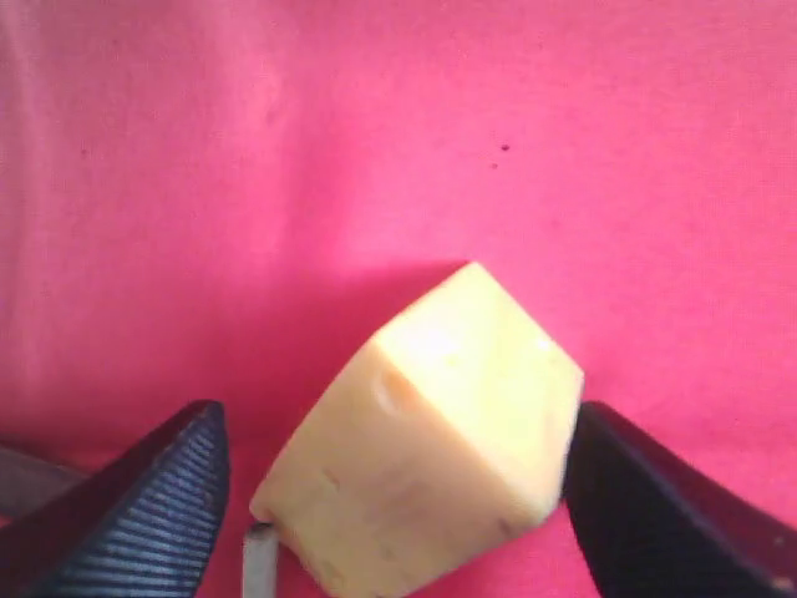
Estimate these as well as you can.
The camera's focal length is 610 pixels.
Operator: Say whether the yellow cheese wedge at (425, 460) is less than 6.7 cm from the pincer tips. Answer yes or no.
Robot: Yes.
